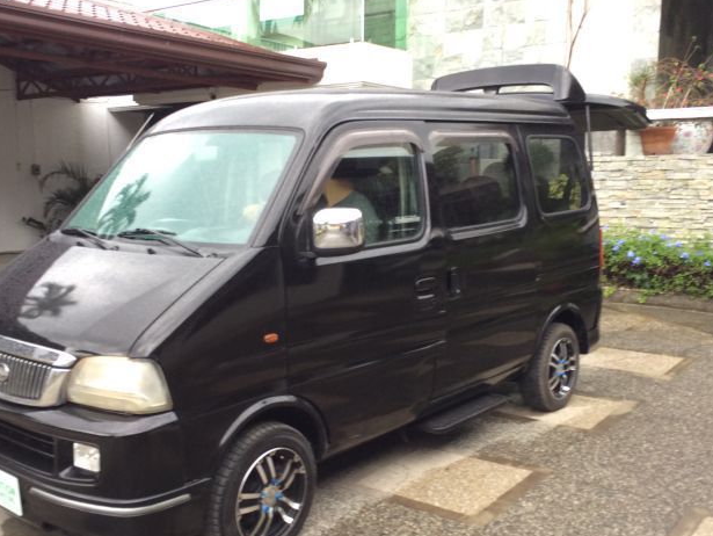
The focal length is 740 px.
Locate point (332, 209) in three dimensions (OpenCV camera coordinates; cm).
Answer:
(-11, -26, 331)

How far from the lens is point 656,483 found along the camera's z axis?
402 cm

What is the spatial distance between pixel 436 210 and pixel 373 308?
0.73 meters

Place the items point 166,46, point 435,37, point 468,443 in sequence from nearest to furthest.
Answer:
point 468,443
point 166,46
point 435,37

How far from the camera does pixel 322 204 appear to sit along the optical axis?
3.44m

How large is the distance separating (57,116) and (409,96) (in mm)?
13374

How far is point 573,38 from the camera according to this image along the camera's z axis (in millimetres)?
12151

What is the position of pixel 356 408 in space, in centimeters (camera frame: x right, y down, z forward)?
(0, 69, 361)

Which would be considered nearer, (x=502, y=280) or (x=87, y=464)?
(x=87, y=464)

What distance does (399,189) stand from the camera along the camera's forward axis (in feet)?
12.8

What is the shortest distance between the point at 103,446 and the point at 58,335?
509mm

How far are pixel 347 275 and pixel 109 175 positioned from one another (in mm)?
1519

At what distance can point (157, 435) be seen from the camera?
2.71 metres

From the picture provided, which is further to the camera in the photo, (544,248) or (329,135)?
(544,248)

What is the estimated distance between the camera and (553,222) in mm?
4996

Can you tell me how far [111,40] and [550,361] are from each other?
7.30m

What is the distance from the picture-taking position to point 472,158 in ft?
14.4

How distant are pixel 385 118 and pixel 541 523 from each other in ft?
7.02

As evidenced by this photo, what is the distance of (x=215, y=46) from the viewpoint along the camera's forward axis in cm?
1107

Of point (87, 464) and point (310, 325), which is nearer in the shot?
point (87, 464)

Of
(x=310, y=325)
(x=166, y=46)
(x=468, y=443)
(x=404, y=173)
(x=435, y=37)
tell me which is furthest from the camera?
(x=435, y=37)

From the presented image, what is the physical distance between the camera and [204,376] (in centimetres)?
288

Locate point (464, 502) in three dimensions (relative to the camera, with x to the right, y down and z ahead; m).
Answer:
(0.55, 1.20, 3.80)
